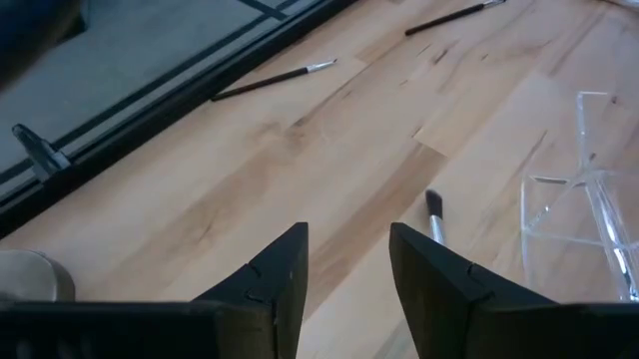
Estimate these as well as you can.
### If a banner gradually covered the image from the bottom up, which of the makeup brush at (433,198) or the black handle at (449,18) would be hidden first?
the makeup brush

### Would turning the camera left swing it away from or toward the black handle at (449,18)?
away from

